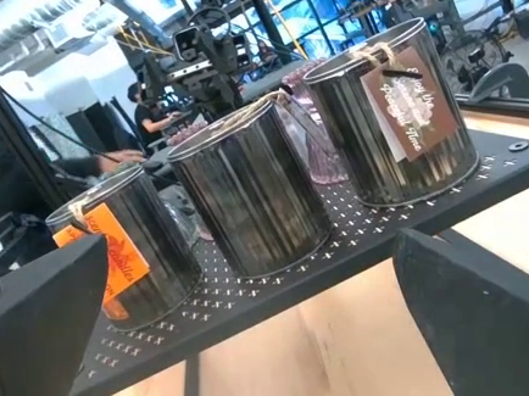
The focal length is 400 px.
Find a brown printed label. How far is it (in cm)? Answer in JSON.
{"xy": [408, 98], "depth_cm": 20.1}
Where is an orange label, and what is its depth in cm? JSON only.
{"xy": [129, 267], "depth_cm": 23.7}
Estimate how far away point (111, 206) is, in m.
0.234
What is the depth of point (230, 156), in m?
0.213
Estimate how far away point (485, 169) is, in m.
0.224
